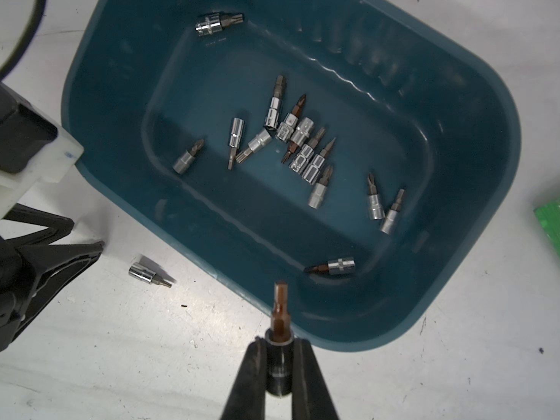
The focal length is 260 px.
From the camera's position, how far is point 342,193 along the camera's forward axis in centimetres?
20.2

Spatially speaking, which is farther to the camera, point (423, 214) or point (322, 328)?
point (423, 214)

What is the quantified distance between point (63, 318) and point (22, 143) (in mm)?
197

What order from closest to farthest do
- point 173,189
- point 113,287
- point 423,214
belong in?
point 423,214
point 173,189
point 113,287

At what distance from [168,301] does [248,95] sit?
180mm

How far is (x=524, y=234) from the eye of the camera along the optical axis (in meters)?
0.186

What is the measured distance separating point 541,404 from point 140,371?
1.079 feet

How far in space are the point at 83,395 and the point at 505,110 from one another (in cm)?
39.0

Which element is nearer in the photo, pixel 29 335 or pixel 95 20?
pixel 95 20

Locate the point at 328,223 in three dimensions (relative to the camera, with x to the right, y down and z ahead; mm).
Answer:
(39, 10, 204)

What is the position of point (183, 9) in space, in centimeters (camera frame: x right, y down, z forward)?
(-7.4, -14.4, 19.6)

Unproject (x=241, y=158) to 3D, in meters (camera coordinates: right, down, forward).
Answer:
(-0.031, -0.039, 0.207)

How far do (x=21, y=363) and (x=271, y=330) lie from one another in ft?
1.047

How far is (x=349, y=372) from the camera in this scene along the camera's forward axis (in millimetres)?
211

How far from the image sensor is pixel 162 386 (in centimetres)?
23.5

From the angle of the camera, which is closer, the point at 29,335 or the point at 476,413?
the point at 476,413

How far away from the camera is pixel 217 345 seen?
225 millimetres

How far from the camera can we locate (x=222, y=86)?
210 mm

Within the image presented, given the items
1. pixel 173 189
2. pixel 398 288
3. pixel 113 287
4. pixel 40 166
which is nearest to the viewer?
pixel 40 166

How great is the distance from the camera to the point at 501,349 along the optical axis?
0.193 m

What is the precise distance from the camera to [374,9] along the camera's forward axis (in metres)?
0.133

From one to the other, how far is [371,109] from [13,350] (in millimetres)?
395

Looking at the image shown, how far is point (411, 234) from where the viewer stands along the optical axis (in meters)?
0.189
